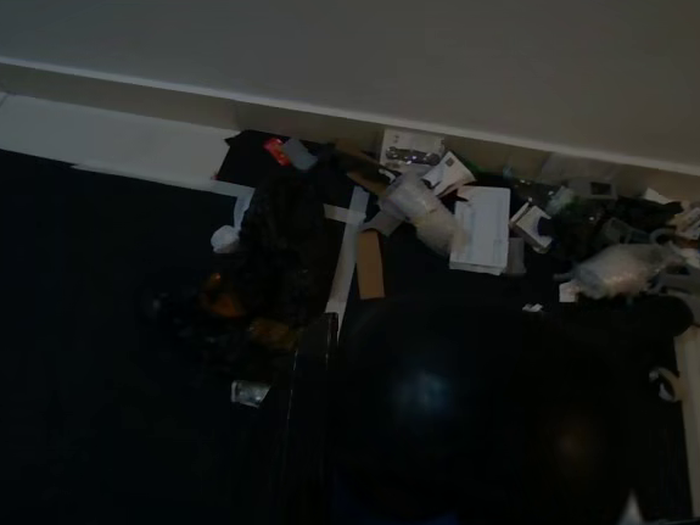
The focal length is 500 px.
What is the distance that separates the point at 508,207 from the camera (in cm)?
80.4

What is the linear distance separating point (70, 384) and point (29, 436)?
3.03 inches

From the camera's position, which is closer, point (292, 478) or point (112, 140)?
point (292, 478)

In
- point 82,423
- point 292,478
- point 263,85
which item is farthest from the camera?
point 263,85

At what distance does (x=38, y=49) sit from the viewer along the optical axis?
2.733 feet

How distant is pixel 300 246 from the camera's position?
712 millimetres

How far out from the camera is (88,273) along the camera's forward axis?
2.499 feet

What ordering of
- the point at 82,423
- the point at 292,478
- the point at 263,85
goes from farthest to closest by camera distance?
the point at 263,85
the point at 82,423
the point at 292,478

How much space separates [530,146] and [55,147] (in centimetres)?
81.7

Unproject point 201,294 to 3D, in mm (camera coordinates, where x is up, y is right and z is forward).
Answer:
(-41, -190, 636)

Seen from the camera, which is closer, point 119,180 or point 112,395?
point 112,395

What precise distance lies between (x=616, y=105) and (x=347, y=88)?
400 millimetres

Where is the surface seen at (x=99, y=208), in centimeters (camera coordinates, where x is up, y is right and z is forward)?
(8.8, -41.4, 81.5)

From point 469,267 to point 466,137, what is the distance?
21.6cm

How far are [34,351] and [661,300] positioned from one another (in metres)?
0.907

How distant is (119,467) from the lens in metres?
0.641

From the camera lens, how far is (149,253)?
778 mm

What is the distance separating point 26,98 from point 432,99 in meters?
0.756

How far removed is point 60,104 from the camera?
0.917 meters

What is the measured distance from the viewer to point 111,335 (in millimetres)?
718

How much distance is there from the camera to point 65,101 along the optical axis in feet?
2.996

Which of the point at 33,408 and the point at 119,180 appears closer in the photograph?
the point at 33,408

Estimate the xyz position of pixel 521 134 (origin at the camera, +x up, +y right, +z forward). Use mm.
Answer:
(205, 276, 790)
